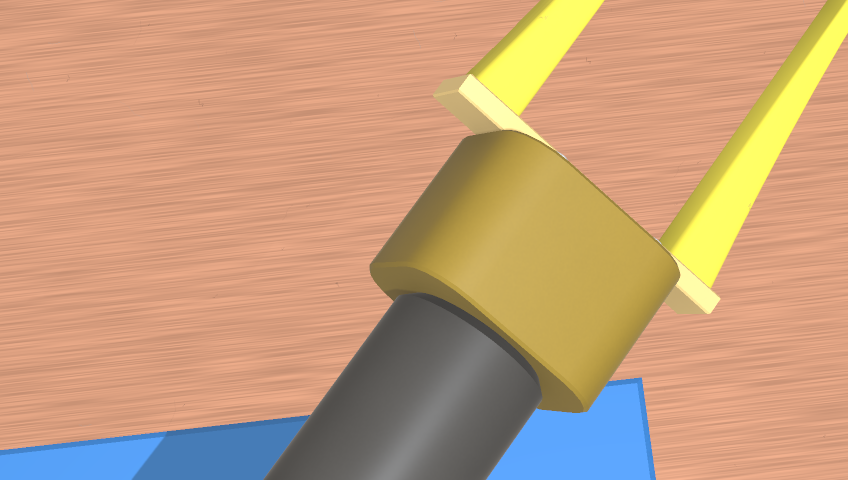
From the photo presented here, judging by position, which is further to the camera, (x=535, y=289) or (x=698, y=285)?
(x=698, y=285)

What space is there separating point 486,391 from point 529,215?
45 mm

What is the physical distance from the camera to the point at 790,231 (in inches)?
63.91

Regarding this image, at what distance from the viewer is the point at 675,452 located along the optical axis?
1587mm

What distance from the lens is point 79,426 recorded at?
5.223ft

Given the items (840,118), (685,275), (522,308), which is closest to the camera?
(522,308)

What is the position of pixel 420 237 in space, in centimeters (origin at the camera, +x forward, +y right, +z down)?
(57.7, -0.1, -0.1)

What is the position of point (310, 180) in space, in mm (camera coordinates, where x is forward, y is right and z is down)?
(1633, -81, -42)

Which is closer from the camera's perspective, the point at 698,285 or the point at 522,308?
the point at 522,308

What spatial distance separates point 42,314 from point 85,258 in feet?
0.162

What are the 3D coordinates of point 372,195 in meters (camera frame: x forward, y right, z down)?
(1.630, -0.037, -0.032)

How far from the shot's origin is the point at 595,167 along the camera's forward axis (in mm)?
1635

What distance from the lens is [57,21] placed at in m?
1.661

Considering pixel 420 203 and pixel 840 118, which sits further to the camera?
pixel 840 118

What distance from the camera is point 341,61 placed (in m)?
1.653

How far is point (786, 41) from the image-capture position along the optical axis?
65.20 inches

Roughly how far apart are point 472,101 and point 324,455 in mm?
98

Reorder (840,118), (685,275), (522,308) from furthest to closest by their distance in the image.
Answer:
(840,118)
(685,275)
(522,308)

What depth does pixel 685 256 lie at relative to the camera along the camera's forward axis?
608 mm

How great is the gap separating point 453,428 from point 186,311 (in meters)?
1.060

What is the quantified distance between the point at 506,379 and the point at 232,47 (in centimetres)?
111.0

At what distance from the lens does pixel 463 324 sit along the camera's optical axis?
22.44 inches

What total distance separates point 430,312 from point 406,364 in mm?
15
